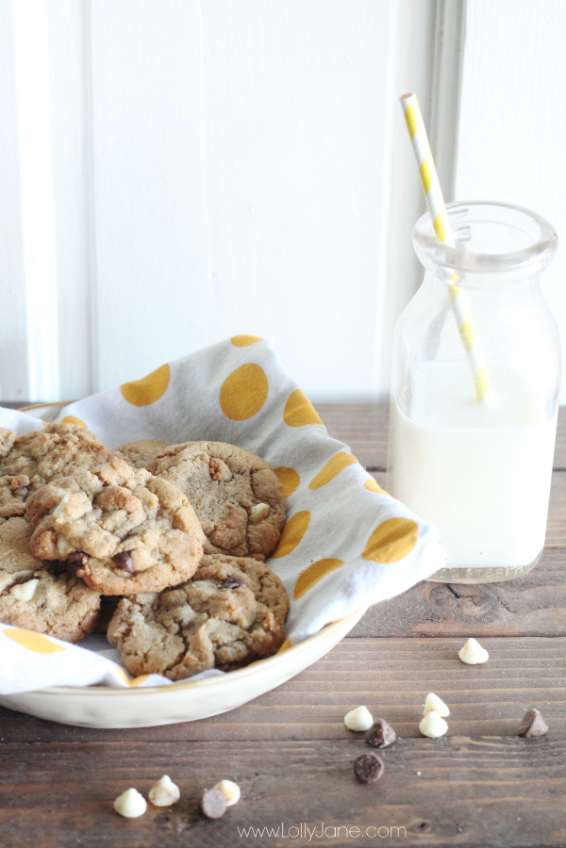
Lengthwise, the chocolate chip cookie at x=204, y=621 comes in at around 61 mm.
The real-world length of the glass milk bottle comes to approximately 149 mm.
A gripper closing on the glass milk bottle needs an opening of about 64 mm.
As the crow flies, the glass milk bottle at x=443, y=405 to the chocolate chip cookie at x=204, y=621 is 134 mm.
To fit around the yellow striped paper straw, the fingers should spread 5 mm.
